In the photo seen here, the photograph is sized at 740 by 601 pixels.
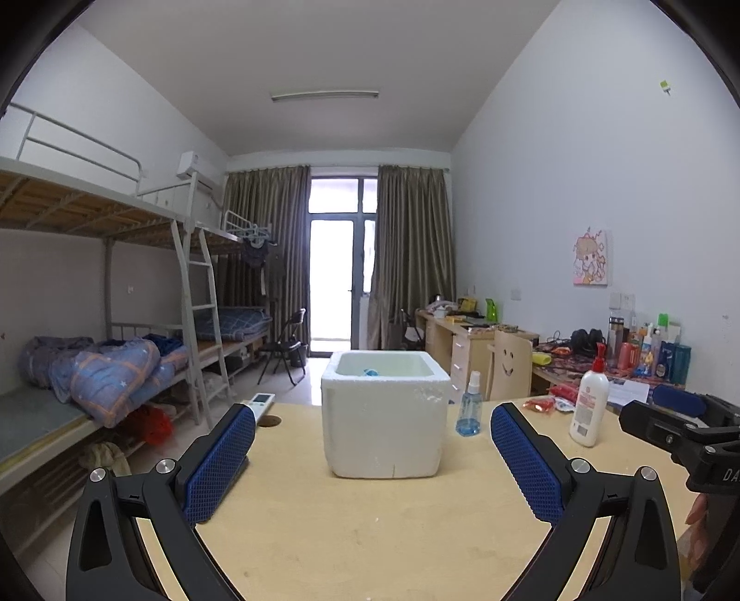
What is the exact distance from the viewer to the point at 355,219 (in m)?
3.828

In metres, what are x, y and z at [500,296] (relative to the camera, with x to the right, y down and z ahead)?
(1.169, -0.234, 2.421)

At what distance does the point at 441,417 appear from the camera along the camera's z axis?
364mm

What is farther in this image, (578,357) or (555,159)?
(555,159)

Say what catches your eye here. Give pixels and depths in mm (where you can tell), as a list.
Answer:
- glass door [331,285]
- lotion bottle [588,402]: 402 mm
- white foam box [386,419]: 361 mm
- wooden table [370,532]: 268 mm

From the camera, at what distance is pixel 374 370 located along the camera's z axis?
20.12 inches

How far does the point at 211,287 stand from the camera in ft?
5.969

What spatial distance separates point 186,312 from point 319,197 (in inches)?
113.88

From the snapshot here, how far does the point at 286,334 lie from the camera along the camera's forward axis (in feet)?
10.581

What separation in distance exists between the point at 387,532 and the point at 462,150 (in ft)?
12.944

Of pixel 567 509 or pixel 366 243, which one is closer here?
pixel 567 509

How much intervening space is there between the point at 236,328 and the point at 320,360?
4.120ft

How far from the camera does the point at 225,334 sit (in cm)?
277.1

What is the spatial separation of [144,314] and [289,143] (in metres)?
2.942

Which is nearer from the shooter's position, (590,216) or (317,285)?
(590,216)

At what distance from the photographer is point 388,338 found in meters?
3.560

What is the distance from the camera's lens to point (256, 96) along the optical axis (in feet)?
7.197

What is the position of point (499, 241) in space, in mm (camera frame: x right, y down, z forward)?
(1185, -753, 2404)
